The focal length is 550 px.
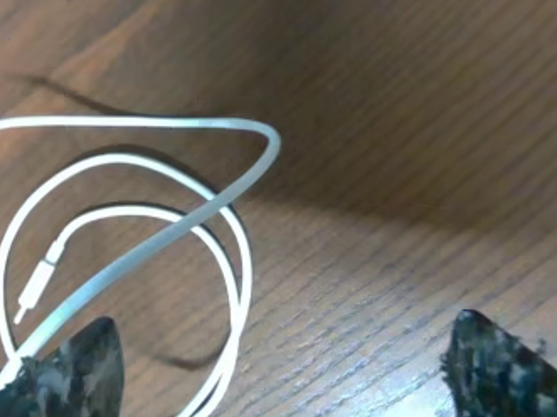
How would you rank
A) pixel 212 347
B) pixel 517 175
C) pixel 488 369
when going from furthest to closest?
pixel 212 347 > pixel 517 175 > pixel 488 369

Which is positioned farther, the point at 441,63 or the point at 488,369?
the point at 441,63

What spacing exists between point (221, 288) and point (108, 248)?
0.045 meters

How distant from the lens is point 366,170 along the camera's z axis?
0.587 ft

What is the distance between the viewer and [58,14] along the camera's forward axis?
205mm

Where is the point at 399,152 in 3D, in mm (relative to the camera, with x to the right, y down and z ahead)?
(39, -18, 177)

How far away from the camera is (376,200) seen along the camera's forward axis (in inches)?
7.02

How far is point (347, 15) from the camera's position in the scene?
0.591 ft

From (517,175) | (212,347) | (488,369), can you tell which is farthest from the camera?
(212,347)

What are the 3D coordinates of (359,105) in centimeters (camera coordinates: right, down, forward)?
(2.7, -3.4, 17.9)

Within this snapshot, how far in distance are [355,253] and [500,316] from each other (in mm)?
48

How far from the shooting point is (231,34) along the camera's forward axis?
0.622 ft

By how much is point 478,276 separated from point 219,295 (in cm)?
8.5

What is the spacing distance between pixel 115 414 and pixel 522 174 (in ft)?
0.446

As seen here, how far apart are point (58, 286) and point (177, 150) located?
69mm

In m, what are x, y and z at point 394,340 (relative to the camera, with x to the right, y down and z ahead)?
(0.037, 0.042, 0.177)

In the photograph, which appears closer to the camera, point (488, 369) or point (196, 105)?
point (488, 369)

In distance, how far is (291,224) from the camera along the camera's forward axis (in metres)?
0.185

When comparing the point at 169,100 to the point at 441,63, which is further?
the point at 169,100

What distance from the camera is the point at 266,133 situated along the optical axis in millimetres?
186

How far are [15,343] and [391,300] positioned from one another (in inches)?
5.57

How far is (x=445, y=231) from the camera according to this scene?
6.83 inches

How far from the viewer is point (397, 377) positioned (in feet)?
0.580
